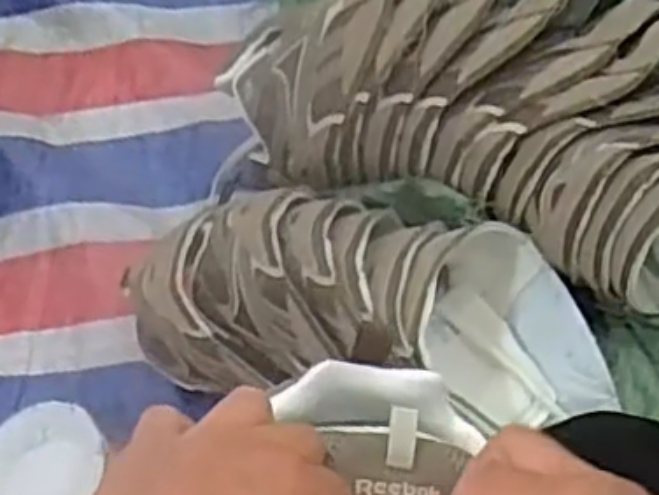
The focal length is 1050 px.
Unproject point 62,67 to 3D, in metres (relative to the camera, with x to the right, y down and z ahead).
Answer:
(-0.259, -0.173, 1.091)

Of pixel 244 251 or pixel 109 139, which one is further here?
pixel 109 139

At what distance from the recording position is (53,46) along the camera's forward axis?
43.41 inches

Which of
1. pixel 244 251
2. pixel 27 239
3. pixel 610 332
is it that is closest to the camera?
pixel 244 251

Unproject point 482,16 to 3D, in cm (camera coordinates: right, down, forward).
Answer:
(12.1, -17.9, 83.7)

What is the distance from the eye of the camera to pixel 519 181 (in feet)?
2.710

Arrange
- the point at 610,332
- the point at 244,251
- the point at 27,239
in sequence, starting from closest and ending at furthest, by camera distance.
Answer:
the point at 244,251 < the point at 610,332 < the point at 27,239

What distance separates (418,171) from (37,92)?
1.372 ft

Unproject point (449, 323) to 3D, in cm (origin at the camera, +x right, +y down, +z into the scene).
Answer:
(9.8, 6.2, 85.2)

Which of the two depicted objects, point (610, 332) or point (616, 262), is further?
point (610, 332)

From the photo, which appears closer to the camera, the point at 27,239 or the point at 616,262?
the point at 616,262

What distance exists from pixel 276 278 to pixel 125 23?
0.415 meters

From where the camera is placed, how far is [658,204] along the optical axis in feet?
2.514

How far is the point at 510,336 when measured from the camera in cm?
84.7

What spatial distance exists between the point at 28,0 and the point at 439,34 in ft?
1.631

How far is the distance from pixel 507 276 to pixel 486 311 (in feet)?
0.111

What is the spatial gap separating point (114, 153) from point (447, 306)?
364 mm

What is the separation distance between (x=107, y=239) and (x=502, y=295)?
1.202ft

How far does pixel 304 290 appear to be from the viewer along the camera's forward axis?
0.773 metres

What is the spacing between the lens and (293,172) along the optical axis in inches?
35.50

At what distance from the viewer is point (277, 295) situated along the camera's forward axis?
2.565 feet

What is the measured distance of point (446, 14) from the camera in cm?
85.0

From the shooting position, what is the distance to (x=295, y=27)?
0.868 metres
